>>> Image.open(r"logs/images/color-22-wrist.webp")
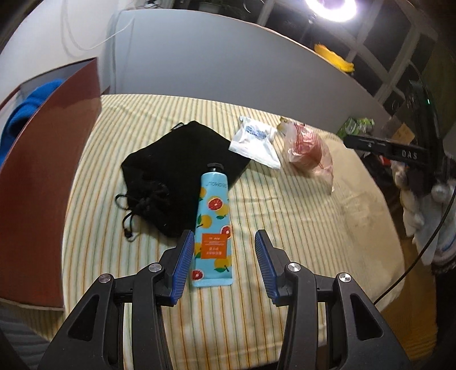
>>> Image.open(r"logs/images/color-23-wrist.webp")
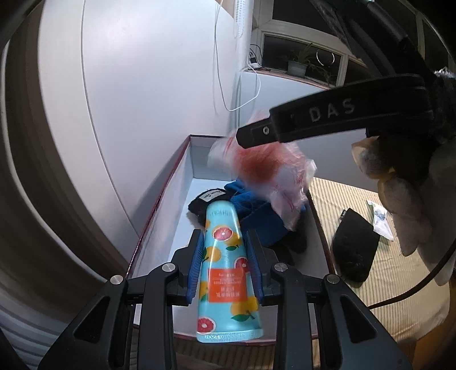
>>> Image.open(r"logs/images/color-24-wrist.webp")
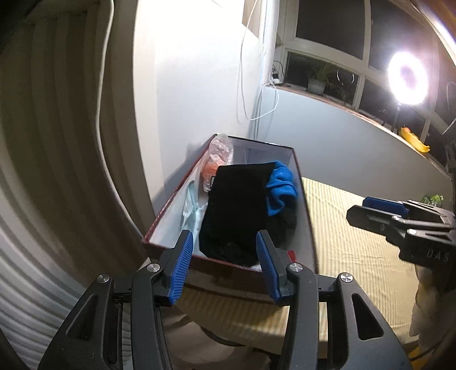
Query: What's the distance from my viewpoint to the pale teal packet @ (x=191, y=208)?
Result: 0.265 metres.
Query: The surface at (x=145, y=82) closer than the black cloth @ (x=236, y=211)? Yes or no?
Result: Yes.
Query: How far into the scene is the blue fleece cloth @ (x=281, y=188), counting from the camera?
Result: 0.255 metres.
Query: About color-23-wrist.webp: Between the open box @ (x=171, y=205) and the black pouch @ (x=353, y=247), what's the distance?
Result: 0.288 metres.
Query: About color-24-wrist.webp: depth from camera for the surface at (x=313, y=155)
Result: 0.715 metres.
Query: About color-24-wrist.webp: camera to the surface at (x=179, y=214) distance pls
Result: 0.234 metres.
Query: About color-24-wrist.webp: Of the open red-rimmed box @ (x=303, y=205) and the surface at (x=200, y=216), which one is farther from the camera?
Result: The surface at (x=200, y=216).
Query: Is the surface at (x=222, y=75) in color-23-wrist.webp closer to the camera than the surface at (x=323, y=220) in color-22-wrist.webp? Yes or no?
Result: No.
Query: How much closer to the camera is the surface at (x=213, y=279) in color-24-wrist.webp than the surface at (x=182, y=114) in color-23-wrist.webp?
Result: 0.081 metres.
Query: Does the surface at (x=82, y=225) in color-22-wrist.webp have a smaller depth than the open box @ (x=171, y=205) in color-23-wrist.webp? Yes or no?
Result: Yes.
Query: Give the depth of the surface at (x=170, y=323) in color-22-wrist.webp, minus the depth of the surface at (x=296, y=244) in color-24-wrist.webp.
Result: -0.108 metres.
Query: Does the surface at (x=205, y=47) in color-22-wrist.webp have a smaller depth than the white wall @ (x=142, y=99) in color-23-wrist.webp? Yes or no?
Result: No.
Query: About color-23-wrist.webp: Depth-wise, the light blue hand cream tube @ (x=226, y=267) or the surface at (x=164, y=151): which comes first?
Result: The light blue hand cream tube @ (x=226, y=267).
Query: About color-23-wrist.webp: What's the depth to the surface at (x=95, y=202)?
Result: 0.107 metres.
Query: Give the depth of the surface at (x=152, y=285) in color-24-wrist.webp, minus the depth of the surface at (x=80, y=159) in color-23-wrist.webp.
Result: -0.021 metres.
